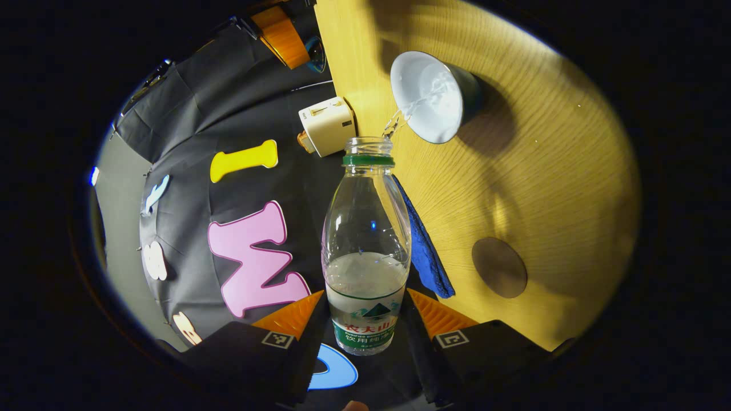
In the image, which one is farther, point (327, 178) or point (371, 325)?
point (327, 178)

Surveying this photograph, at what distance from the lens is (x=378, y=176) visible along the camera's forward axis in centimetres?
9.8

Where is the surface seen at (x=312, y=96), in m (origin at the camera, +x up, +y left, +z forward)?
(0.621, 0.255, 0.710)

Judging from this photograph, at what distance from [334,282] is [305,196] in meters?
0.484

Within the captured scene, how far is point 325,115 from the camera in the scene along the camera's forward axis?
0.463 m

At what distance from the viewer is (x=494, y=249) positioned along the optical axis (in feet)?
0.446

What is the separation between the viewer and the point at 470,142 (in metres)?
0.112

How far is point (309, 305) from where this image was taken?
106mm

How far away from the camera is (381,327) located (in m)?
0.103

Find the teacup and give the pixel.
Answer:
(429, 96)

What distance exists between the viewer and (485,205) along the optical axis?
5.10 inches

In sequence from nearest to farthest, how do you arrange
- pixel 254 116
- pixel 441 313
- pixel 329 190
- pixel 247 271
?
pixel 441 313
pixel 247 271
pixel 329 190
pixel 254 116

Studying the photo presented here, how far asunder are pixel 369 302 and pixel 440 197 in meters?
0.167

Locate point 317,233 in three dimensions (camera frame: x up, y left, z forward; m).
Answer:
(-0.080, 0.131, 0.498)

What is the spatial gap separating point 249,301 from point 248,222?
0.878ft

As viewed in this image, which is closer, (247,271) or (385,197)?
(385,197)

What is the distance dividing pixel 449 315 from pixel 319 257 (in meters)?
0.426

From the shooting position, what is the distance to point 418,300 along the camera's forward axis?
0.110 metres

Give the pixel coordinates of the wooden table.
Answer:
(549, 189)
